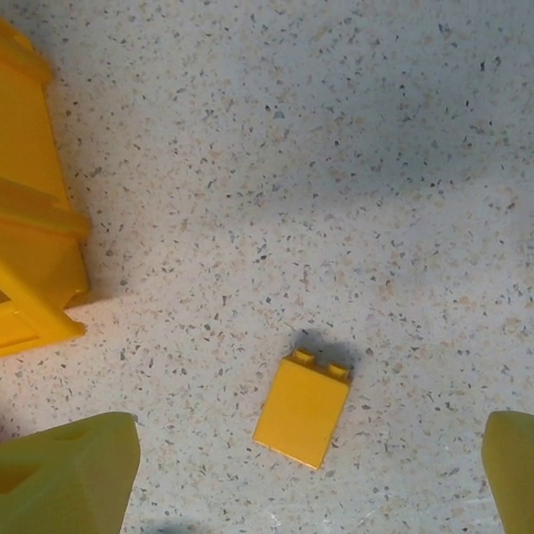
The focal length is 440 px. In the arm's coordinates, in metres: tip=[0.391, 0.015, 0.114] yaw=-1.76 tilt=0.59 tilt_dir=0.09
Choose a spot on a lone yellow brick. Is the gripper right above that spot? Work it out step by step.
Lone yellow brick: at (303, 409)
Going straight down, the gripper lands at: (349, 374)
Error right in the picture ≈ -0.020 m
Error up in the picture ≈ -0.014 m
Picture right, in the arm's axes = (cos(yaw), sin(yaw)) = (cos(-1.76), sin(-1.76)) = (-0.188, -0.982)
Picture up, in the arm's axes = (-sin(yaw), cos(yaw)) = (0.982, -0.188)
Move = error right · picture right + error up · picture up = -0.020 · (-0.188, -0.982) + (-0.014) · (0.982, -0.188) = (-0.010, 0.022) m
New position = tip + move = (0.391, 0.015) + (-0.010, 0.022) = (0.381, 0.037) m
Distance to move = √((-0.010)² + 0.022²) = 0.024 m
Lined up (within 0.02 m)? 0.024 ≥ 0.02, so no
